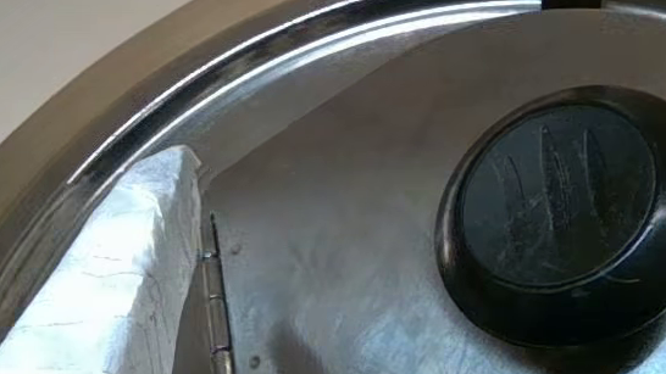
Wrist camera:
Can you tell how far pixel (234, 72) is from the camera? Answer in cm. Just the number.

22.4

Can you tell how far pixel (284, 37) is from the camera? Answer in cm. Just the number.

22.6

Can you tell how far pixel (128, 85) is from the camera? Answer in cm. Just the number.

23.2

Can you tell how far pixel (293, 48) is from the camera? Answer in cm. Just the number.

22.5

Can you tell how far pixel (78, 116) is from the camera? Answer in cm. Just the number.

23.0

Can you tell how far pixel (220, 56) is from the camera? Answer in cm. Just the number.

22.6

